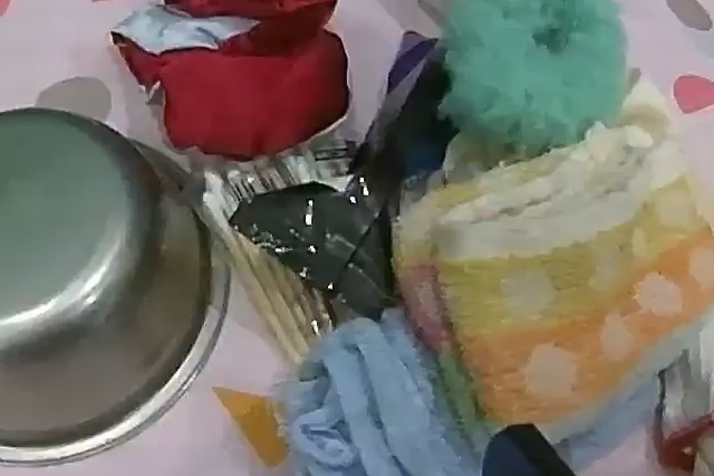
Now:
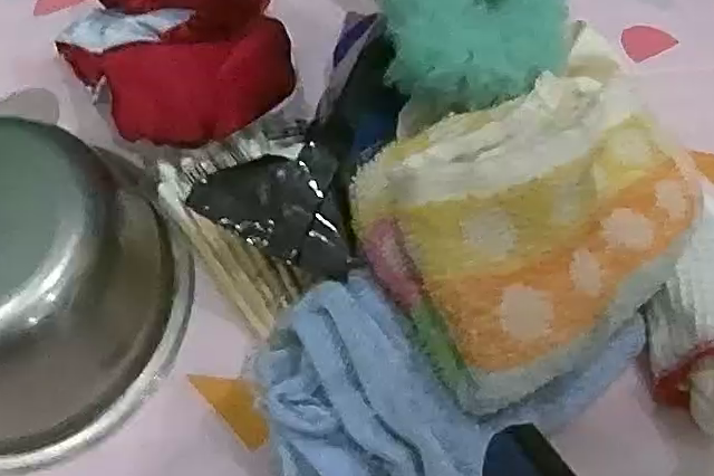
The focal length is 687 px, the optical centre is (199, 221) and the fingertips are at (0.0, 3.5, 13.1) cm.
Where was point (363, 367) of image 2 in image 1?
[386, 407]
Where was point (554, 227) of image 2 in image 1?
[590, 291]
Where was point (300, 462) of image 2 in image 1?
out of view
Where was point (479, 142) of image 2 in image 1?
[527, 196]
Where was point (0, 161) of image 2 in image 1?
[49, 157]
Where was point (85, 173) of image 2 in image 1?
[133, 179]
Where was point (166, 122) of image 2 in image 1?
[218, 134]
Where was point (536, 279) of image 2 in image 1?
[565, 341]
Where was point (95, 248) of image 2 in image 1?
[136, 256]
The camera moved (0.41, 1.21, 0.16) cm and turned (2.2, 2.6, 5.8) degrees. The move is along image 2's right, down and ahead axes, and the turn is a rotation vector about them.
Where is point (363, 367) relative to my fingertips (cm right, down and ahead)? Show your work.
Match in image 1: (386, 407)
Lens distortion: too large to triangulate
Depth by eye ~ 15.4 cm
Right of the camera ~ 3.8 cm
Down from the camera ~ 3.4 cm
Offset = (right, down, depth) - fingertips = (3.8, 3.4, 15.4) - (0.0, 3.5, 13.1) = (3.8, -0.1, 2.3) cm
Between the fingers? no
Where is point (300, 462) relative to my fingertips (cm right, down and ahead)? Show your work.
Match in image 1: out of view, so can't triangulate
Depth by eye ~ 16.2 cm
Right of the camera ~ 2.5 cm
Down from the camera ~ 6.0 cm
Offset = (right, down, depth) - fingertips = (2.5, 6.0, 16.2) - (0.0, 3.5, 13.1) = (2.5, 2.5, 3.1) cm
Between the fingers? no
